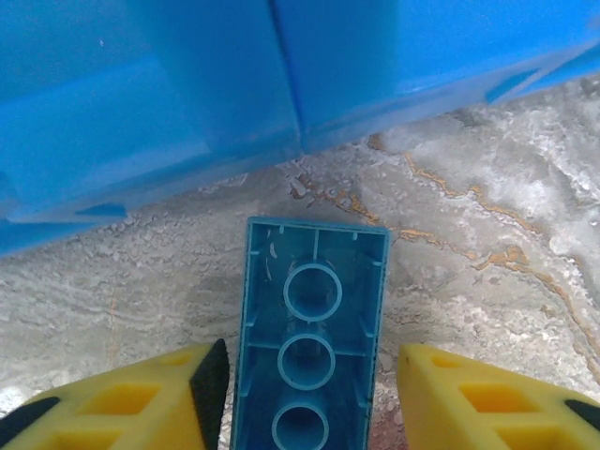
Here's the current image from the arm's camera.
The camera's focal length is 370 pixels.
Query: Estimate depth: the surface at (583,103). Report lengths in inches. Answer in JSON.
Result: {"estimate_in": 4}
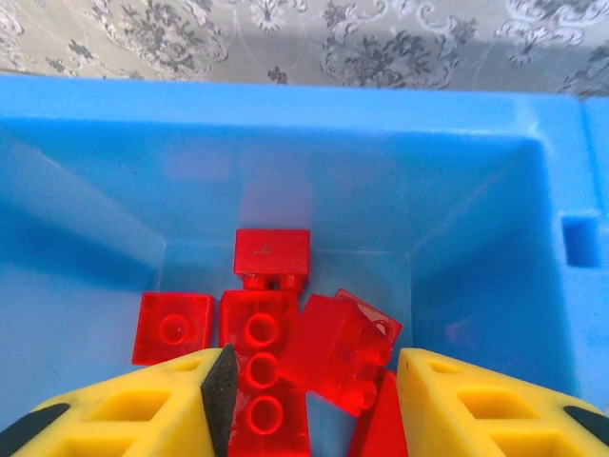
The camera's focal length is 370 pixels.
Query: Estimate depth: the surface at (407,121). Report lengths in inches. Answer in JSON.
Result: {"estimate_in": 3}
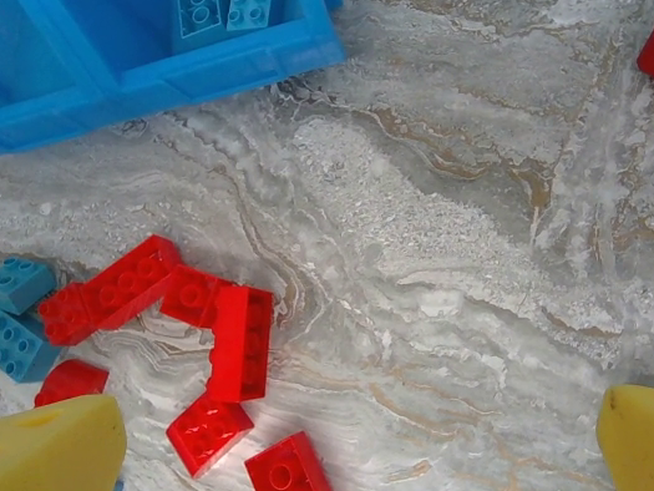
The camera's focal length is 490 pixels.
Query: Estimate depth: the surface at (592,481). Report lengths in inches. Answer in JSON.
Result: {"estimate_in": 9}
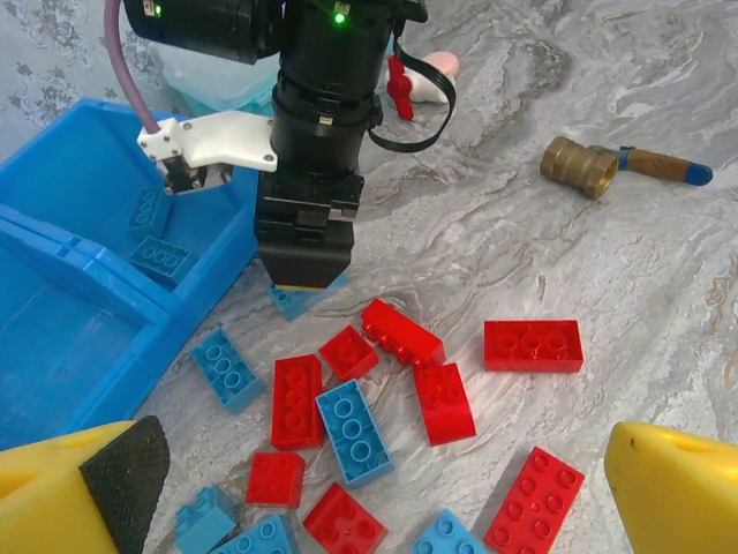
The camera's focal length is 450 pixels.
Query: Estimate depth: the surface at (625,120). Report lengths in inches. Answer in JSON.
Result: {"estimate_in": 18}
